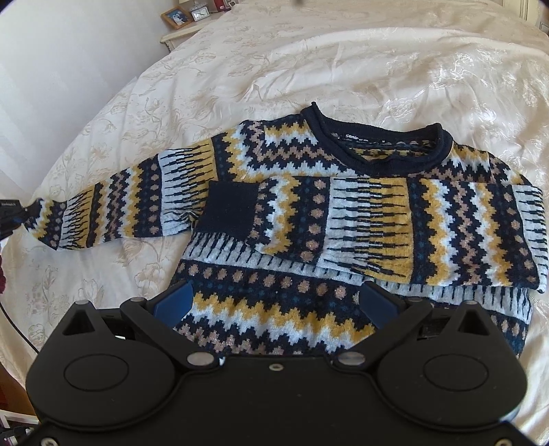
As seen in the photo, which lies farther from the camera: the spot at pixel (447, 256) or the spot at pixel (343, 203)?
spot at pixel (343, 203)
As seen in the photo, which lies farther from the camera: the spot at pixel (82, 161) or the spot at pixel (313, 175)?
spot at pixel (82, 161)
As seen in the photo, which lies farther from the camera: the spot at pixel (256, 64) or the spot at pixel (379, 167)?
spot at pixel (256, 64)
How far does the camera sit from the spot at pixel (454, 193) (cm)? Just the number.
22.0
how far is it the spot at pixel (313, 175) to the spot at pixel (256, 64)
(Unit: cm) Just the number.
34.4
